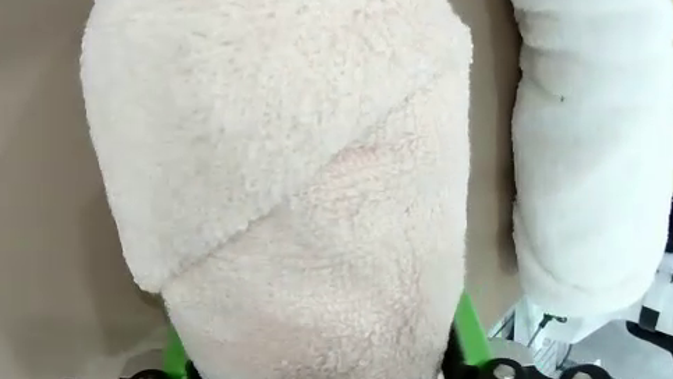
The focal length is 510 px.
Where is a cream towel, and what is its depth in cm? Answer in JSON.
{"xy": [275, 78], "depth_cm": 7.7}
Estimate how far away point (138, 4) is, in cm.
7.5
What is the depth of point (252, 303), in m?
0.092
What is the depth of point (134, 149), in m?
0.083
